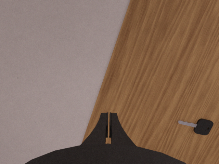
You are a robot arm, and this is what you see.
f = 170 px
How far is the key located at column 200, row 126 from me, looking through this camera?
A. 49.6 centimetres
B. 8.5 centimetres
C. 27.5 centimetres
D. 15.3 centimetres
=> C
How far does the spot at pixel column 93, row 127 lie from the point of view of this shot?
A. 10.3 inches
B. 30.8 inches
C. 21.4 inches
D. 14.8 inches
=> A
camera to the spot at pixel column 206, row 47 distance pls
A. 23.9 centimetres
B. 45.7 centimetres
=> A
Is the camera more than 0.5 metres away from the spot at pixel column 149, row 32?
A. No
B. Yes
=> A
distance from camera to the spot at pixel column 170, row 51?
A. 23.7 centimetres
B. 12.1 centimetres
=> A
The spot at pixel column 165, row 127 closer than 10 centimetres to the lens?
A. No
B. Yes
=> A
